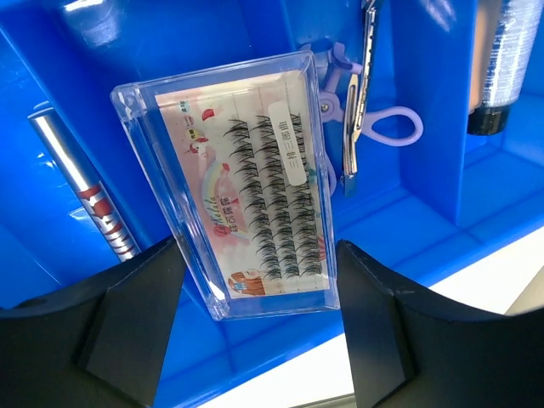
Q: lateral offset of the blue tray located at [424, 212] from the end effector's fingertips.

right: 4.4 in

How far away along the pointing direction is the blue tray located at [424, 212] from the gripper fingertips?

~2.5 in

